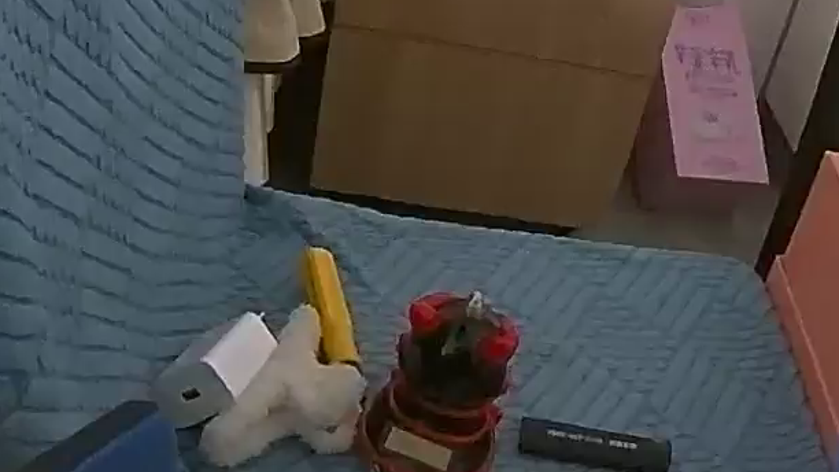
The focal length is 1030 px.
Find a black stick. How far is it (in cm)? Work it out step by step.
Position in the image: (597, 449)
Edge pixels: (518, 435), (671, 461)
Size in pixels = √((671 - 518)² + (461 - 435)²) = 155 px
True size ≈ 8.5 cm
Depth = focal length × true size / size in pixels = 1030 × 8.5 / 155 = 56.5 cm
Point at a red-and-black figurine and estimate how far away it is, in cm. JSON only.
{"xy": [446, 398], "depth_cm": 50.3}
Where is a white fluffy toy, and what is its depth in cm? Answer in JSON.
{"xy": [295, 398], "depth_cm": 50.1}
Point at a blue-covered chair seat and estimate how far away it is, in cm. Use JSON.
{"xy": [624, 357], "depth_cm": 61.8}
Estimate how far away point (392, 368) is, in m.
0.571
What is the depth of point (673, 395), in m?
0.597
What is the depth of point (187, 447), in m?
0.486
